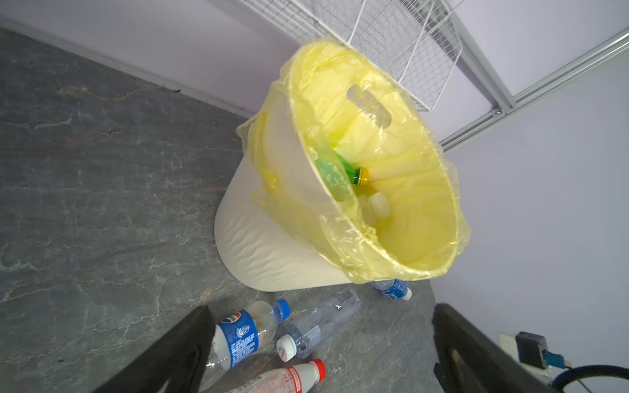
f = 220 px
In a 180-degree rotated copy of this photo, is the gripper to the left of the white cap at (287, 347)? yes
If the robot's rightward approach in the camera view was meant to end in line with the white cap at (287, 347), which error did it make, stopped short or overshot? overshot
